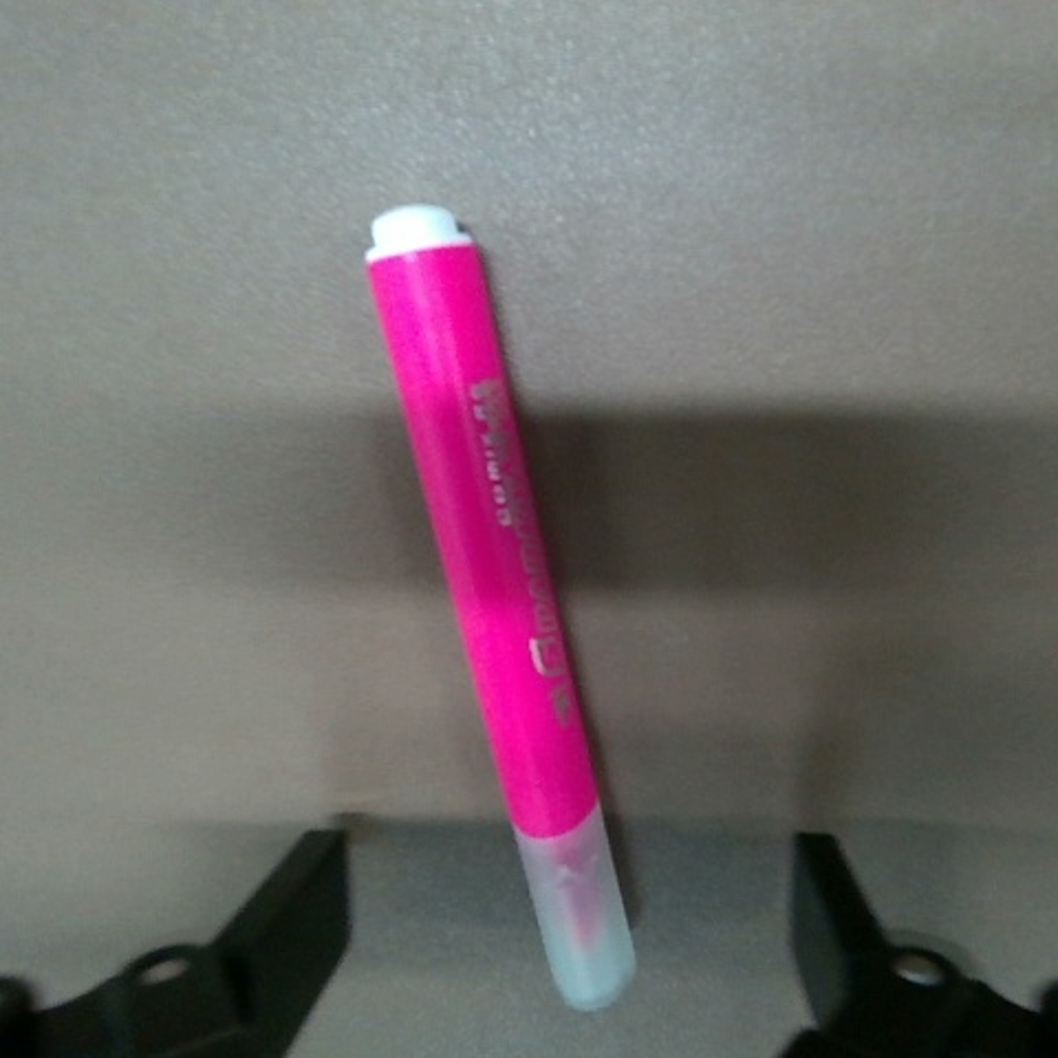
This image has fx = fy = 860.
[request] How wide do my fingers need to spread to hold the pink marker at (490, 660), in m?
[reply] about 0.015 m
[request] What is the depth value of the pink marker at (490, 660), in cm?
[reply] about 13.1 cm
